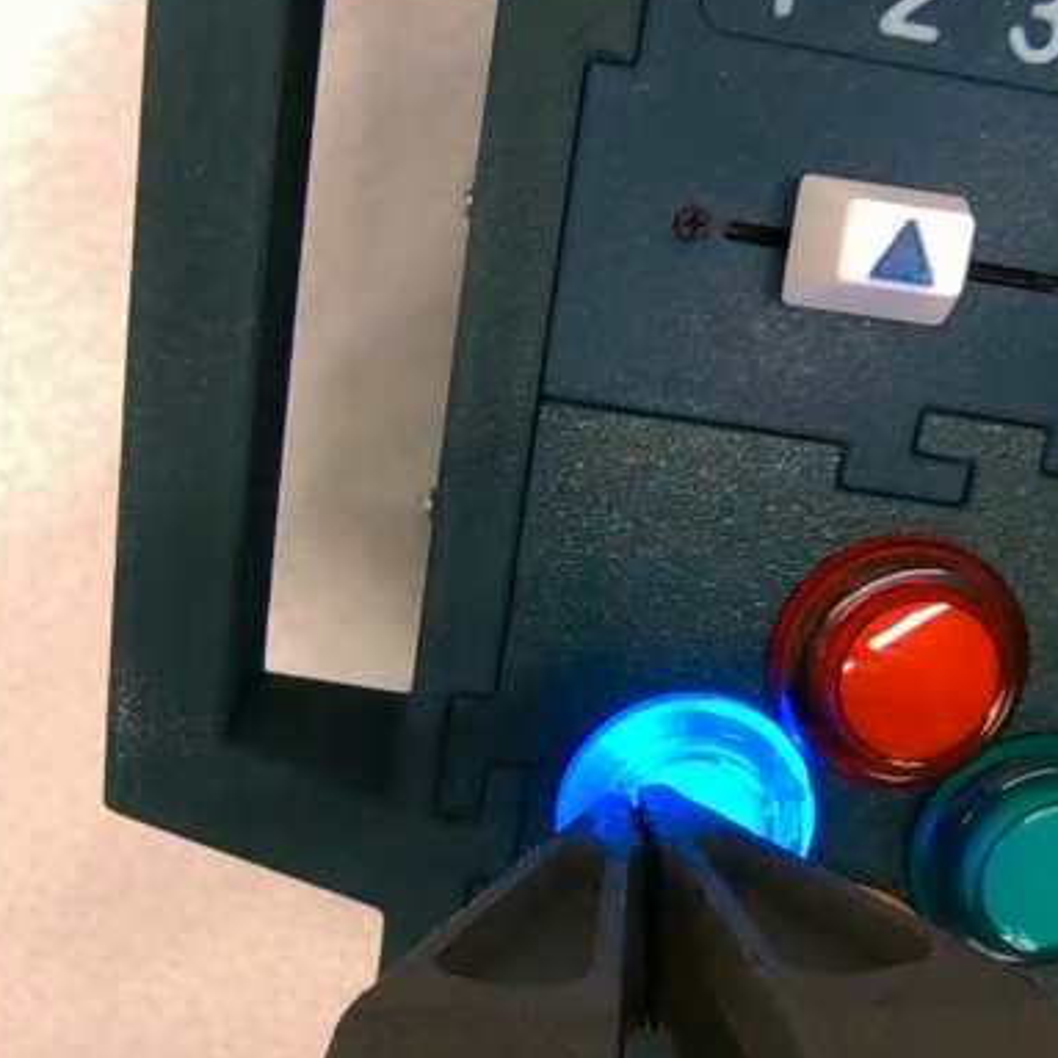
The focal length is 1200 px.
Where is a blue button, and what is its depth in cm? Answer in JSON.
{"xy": [694, 761], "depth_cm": 14.3}
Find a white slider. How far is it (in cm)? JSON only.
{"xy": [882, 249], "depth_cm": 12.6}
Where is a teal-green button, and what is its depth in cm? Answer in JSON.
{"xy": [1031, 849], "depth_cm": 15.2}
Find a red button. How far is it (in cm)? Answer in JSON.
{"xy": [896, 658], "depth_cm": 14.4}
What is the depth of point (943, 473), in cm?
14.6
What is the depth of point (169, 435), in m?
0.141
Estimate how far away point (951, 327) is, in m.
0.142
